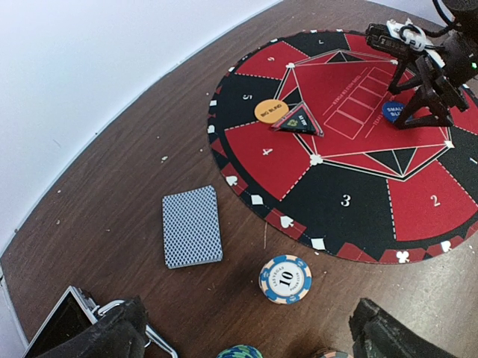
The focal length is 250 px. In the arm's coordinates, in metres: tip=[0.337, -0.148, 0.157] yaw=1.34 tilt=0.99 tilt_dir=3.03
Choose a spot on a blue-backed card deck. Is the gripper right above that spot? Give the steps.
Blue-backed card deck: at (191, 226)
Where the gripper would land: (275, 322)
Error right in the image ≈ -0.085 m
Error up in the image ≈ 0.099 m
Image right, in the arm's axes = (cos(yaw), sin(yaw)) = (cos(1.34), sin(1.34)) = (0.229, 0.973)
Image up, in the arm's axes = (-sin(yaw), cos(yaw)) = (-0.973, 0.229)
Move = error right × image right + error up × image up = -0.085 × (0.229, 0.973) + 0.099 × (-0.973, 0.229) = (-0.116, -0.060) m
Target = tip + move = (0.337, -0.148) + (-0.116, -0.060) = (0.221, -0.208) m
Distance to move = √((-0.116)² + (-0.060)²) = 0.131 m
Lined up (within 0.02 m)? 0.131 ≥ 0.02, so no
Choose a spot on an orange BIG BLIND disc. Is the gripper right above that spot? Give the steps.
Orange BIG BLIND disc: at (271, 111)
Where the gripper would land: (275, 322)
Error right in the image ≈ 0.010 m
Error up in the image ≈ 0.269 m
Image right, in the arm's axes = (cos(yaw), sin(yaw)) = (cos(1.34), sin(1.34)) = (0.229, 0.973)
Image up, in the arm's axes = (-sin(yaw), cos(yaw)) = (-0.973, 0.229)
Move = error right × image right + error up × image up = 0.010 × (0.229, 0.973) + 0.269 × (-0.973, 0.229) = (-0.259, 0.071) m
Target = tip + move = (0.337, -0.148) + (-0.259, 0.071) = (0.078, -0.077) m
Distance to move = √((-0.259)² + 0.071²) = 0.269 m
Lined up (within 0.02 m)? 0.269 ≥ 0.02, so no
